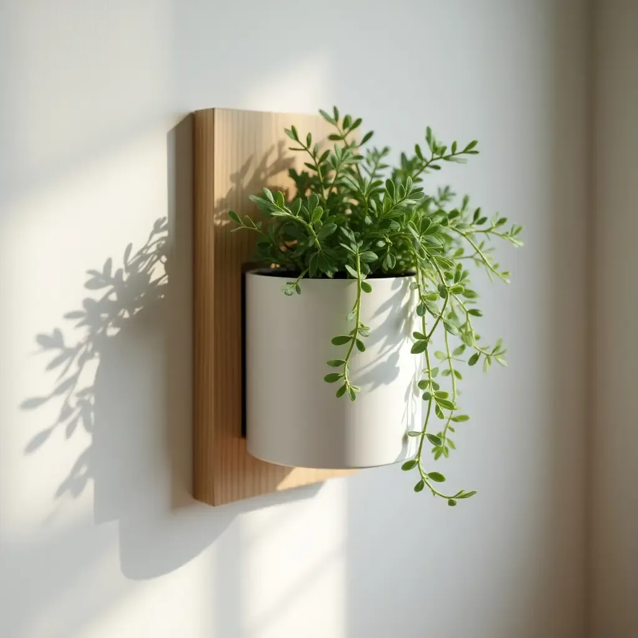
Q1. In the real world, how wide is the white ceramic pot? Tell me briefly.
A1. For the white ceramic pot, the width is 12.3 centimeters.

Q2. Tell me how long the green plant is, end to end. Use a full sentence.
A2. Judging from the image, the green plant is about 29.3 centimeters long.

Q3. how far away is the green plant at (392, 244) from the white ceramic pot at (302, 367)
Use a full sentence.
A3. Measured point to point, the white ceramic pot at (302, 367) and the green plant at (392, 244) are 10.6 centimeters apart.

